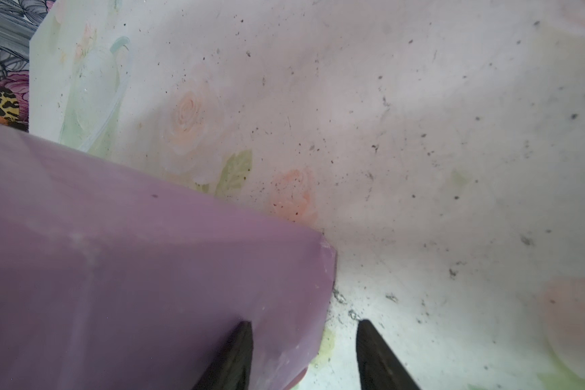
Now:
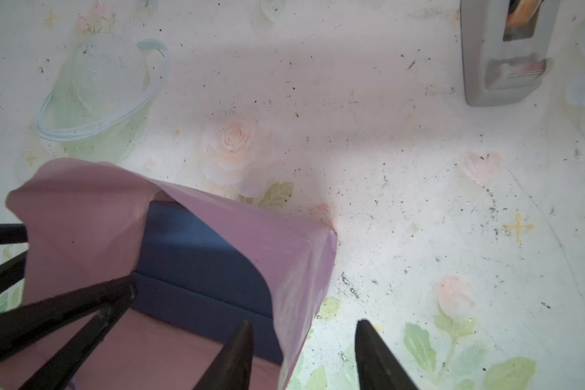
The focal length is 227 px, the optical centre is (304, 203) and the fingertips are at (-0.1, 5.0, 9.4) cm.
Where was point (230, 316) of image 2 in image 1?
out of view
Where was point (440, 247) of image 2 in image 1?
[530, 211]
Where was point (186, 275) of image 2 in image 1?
out of view
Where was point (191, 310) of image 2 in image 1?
out of view
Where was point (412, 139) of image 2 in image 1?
[426, 14]
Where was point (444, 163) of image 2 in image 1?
[506, 31]
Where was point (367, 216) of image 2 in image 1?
[362, 177]
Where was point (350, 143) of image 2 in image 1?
[321, 64]
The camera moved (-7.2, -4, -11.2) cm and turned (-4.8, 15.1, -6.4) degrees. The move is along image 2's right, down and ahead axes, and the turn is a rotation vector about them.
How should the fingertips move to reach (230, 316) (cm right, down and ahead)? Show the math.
In image 1: out of view, so can't triangulate
Depth by eye ≈ 14.9 cm
Right of the camera ≈ -4.8 cm
Down from the camera ≈ 6.9 cm
From the fingertips = (right, down, depth) - fingertips = (-4.8, 6.9, 14.9) - (-0.1, 5.0, 9.4) = (-4.7, 1.9, 5.5) cm
Between the fingers? no
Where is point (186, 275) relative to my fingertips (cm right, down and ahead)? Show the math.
In image 1: out of view, so can't triangulate
Depth by eye ≈ 15.8 cm
Right of the camera ≈ -8.2 cm
Down from the camera ≈ 4.7 cm
From the fingertips = (right, down, depth) - fingertips = (-8.2, 4.7, 15.8) - (-0.1, 5.0, 9.4) = (-8.1, -0.3, 6.4) cm
Between the fingers? no
